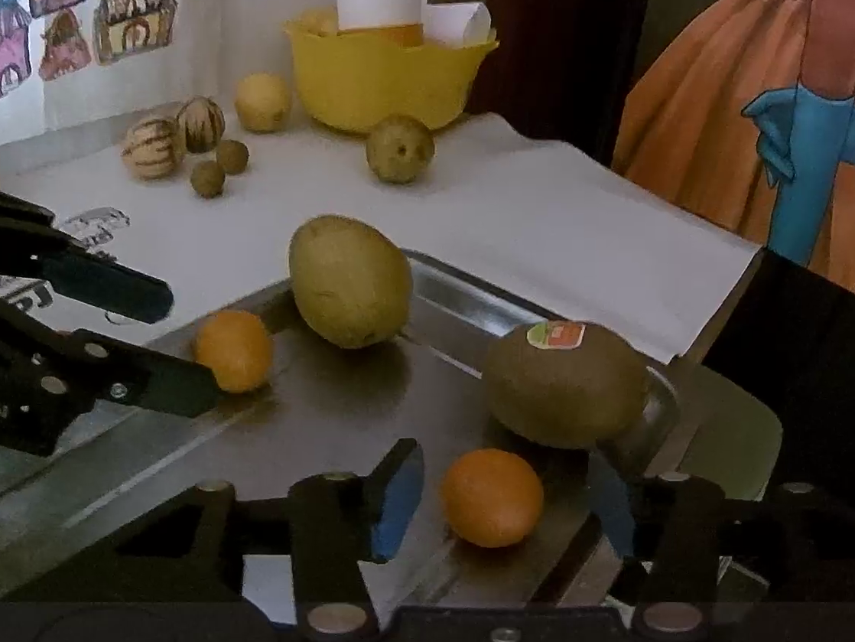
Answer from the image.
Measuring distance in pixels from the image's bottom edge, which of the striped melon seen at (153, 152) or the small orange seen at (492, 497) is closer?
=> The small orange.
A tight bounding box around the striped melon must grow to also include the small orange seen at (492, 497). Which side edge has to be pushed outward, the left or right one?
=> Right.
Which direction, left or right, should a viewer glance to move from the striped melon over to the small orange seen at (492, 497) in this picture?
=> Right.
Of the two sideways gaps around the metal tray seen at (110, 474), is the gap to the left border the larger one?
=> No.
